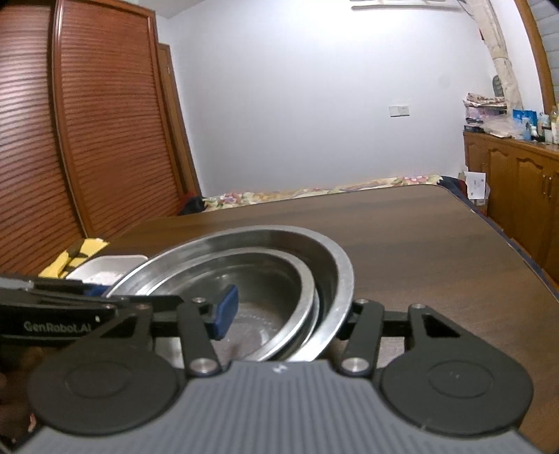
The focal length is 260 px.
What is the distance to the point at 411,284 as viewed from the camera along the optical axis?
18.9 cm

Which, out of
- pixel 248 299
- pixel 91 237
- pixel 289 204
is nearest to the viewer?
pixel 248 299

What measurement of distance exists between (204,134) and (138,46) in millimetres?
1291

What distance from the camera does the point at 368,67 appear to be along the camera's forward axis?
173.8 cm

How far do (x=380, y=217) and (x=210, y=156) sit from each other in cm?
230.7

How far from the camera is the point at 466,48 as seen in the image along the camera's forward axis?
1368 millimetres

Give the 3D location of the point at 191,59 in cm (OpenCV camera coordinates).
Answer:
(-86.7, -164.8, 202.8)

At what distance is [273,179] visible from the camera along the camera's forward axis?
7.583 ft

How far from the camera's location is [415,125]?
181.5 centimetres

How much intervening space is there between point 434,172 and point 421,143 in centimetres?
27.8

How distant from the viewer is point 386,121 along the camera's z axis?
187.7 centimetres

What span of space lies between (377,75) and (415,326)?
2238 mm

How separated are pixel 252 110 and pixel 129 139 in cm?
131.5

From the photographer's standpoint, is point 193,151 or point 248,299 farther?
point 193,151

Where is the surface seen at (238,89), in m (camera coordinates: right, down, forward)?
(-0.375, -1.244, 2.061)

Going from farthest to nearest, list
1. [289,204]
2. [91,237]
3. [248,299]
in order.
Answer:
[91,237], [289,204], [248,299]

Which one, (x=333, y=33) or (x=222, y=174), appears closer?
(x=333, y=33)

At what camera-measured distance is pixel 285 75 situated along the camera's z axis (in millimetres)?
1926

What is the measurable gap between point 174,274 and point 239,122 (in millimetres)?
2249

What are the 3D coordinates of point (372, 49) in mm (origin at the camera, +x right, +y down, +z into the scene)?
(755, -1478, 1660)

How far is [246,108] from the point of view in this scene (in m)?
2.114

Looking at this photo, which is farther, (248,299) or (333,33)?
(333,33)

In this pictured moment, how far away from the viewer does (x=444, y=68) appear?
1.540 m
